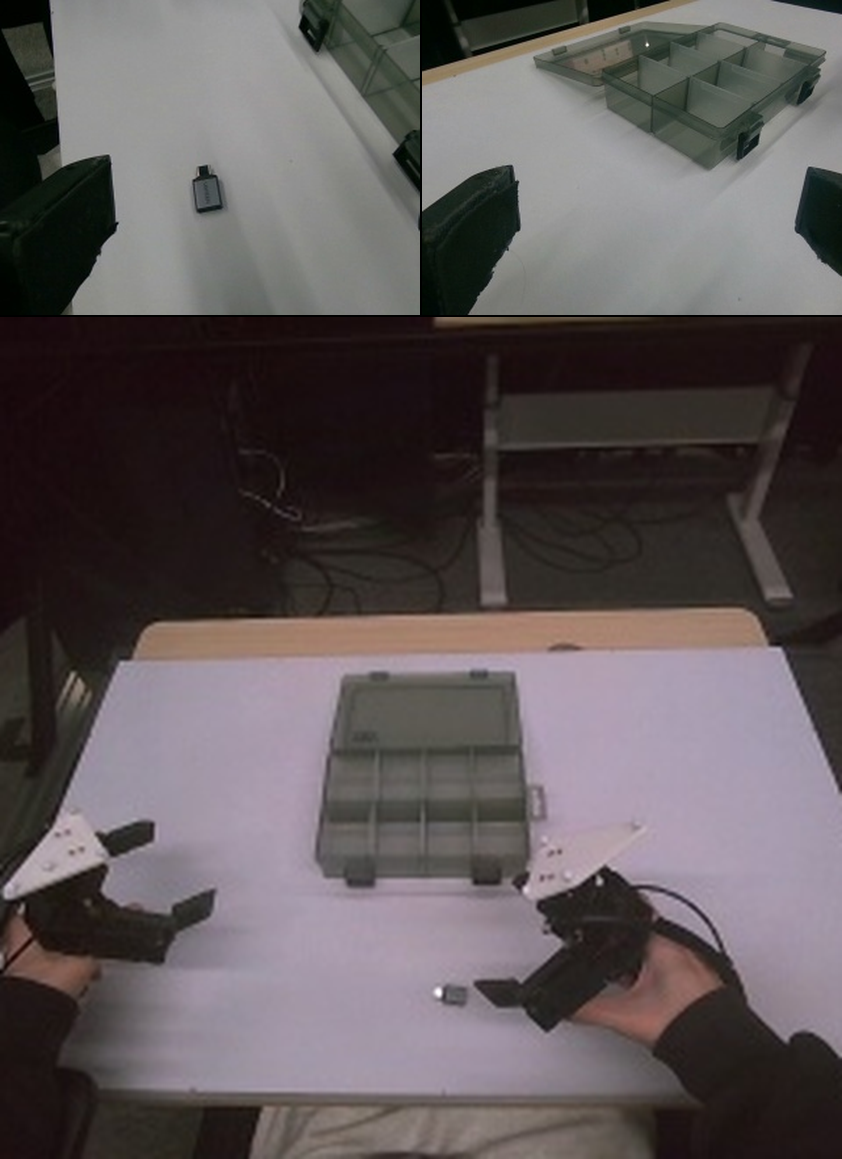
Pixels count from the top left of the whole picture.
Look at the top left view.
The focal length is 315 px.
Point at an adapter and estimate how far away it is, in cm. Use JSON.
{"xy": [208, 191], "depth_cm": 17.2}
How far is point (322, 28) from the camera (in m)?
0.208
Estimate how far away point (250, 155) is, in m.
0.190
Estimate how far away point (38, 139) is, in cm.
41.0
